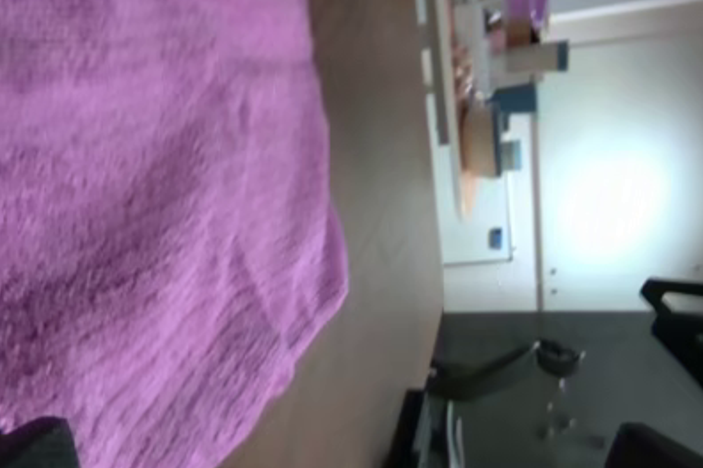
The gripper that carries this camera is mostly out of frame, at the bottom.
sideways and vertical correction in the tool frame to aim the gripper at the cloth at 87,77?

left by 7.6 centimetres, then up by 4.0 centimetres

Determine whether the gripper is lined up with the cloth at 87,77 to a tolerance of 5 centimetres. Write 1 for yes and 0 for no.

0

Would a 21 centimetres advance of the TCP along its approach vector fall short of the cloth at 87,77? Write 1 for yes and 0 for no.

0

